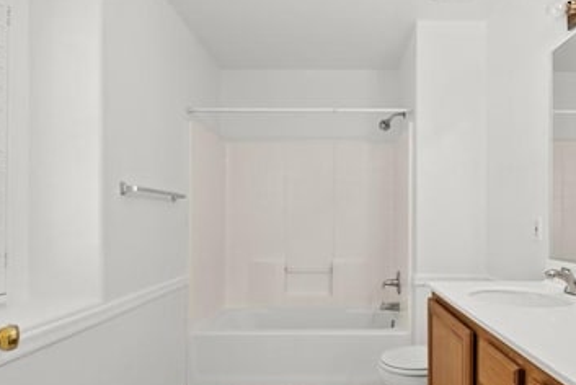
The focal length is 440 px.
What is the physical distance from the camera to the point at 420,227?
2598mm

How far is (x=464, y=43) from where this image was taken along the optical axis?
2.65m

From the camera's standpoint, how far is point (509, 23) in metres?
2.26

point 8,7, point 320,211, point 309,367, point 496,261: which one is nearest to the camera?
point 8,7

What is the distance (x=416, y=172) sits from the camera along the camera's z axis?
266cm

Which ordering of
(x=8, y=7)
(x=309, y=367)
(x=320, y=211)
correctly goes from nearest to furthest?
(x=8, y=7), (x=309, y=367), (x=320, y=211)

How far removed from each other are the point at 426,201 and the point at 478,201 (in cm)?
32

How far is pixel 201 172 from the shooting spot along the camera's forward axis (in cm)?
316

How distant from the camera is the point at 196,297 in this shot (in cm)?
302

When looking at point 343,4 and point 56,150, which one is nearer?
point 56,150

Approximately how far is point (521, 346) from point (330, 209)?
2.79m

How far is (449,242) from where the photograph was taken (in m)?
2.57

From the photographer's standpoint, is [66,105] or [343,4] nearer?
[66,105]

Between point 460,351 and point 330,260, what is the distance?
7.62ft

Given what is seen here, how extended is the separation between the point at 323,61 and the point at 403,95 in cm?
67

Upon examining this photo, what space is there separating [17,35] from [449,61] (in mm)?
2169

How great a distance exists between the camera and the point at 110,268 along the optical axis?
6.41ft

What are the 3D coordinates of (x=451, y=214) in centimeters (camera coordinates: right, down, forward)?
(101, 14, 259)

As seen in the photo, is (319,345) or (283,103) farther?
(283,103)

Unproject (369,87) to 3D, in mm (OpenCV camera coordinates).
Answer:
(690, -847, 3590)

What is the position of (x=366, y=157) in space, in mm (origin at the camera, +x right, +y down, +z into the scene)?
(669, -281, 3600)

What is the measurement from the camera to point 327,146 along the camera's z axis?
12.0 feet

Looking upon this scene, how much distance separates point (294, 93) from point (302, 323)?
1.85m
